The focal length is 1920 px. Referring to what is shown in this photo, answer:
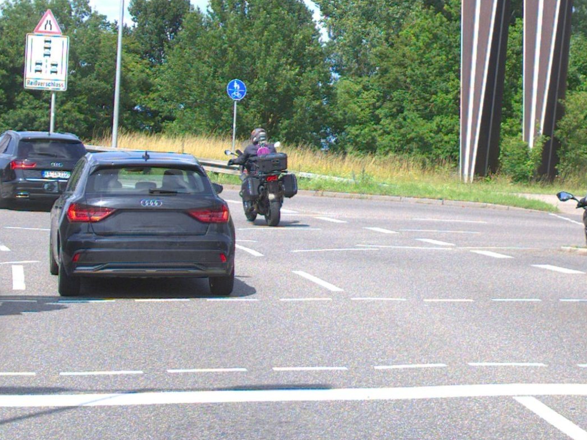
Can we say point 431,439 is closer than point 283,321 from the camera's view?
Yes

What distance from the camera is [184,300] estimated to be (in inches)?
726

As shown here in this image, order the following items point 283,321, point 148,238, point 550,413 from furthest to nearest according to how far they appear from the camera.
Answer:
point 148,238 → point 283,321 → point 550,413

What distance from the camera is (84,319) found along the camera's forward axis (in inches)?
654

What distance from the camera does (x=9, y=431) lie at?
34.0ft

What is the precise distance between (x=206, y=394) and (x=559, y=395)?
2174mm

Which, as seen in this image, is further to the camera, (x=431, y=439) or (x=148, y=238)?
(x=148, y=238)

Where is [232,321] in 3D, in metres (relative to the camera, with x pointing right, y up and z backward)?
(-0.52, -0.87, -16.64)

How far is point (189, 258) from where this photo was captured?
59.1 ft

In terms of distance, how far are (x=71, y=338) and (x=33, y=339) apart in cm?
33

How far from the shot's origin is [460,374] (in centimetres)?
1288

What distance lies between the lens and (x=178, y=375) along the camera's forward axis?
504 inches

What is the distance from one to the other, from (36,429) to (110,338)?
15.3 feet

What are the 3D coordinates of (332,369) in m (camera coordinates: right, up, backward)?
(0.27, -1.02, -13.27)

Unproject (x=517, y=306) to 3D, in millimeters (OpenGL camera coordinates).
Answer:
(2156, -824, -18442)

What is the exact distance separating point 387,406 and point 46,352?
3.60 metres

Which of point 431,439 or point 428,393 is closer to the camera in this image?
point 431,439

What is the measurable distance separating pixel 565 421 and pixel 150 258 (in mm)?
7809

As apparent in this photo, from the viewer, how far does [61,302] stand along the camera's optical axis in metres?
18.3

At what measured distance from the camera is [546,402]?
11.7m

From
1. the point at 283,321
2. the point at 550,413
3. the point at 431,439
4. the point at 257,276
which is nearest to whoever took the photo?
the point at 431,439

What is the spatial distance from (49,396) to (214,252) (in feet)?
20.5

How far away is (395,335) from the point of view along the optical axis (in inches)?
610
